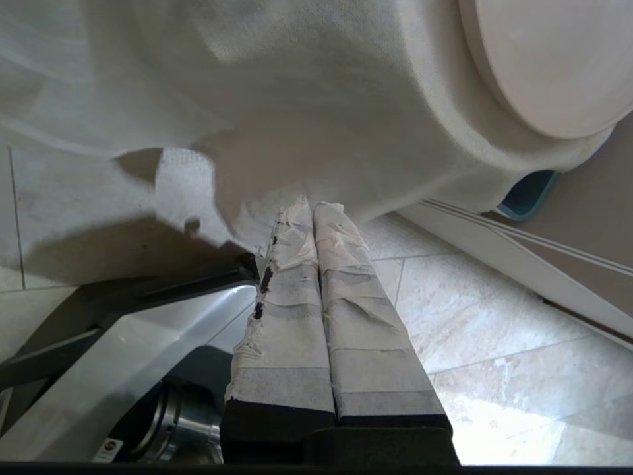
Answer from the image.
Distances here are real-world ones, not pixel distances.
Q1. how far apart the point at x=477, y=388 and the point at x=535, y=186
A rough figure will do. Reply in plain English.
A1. Best guess: 1.06 m.

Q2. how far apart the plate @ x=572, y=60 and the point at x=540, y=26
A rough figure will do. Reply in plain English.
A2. Best guess: 0.04 m.

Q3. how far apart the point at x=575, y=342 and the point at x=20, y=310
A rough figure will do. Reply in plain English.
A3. Best guess: 1.55 m.

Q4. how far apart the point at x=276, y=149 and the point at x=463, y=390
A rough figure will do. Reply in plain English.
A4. Best guess: 1.13 m.

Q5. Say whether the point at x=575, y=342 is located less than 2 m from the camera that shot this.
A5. Yes.

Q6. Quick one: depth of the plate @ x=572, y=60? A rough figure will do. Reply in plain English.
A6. 0.27 m, roughly.

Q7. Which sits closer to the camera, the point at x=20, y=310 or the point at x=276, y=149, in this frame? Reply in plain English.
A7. The nearer one is the point at x=276, y=149.

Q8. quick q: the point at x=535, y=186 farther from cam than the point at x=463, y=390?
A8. No.

